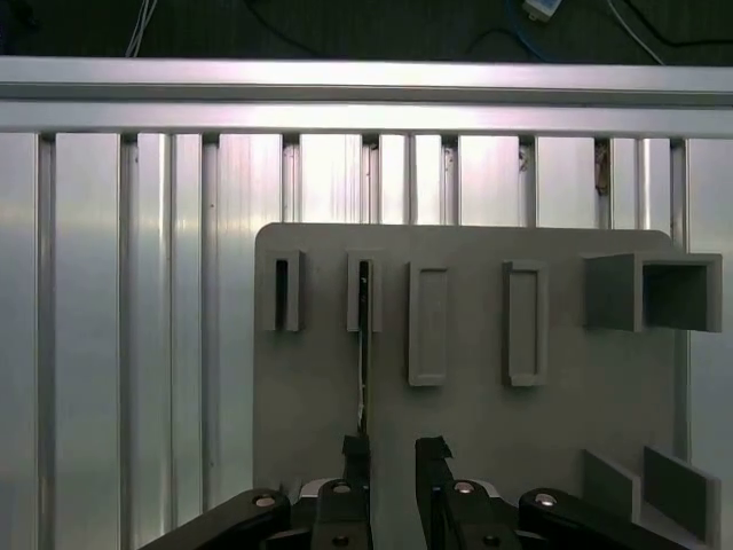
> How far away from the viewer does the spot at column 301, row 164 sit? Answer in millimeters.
226
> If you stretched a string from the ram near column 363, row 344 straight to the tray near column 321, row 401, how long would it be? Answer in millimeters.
35
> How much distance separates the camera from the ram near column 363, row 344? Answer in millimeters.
213
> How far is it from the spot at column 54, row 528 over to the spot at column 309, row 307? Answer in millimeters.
166
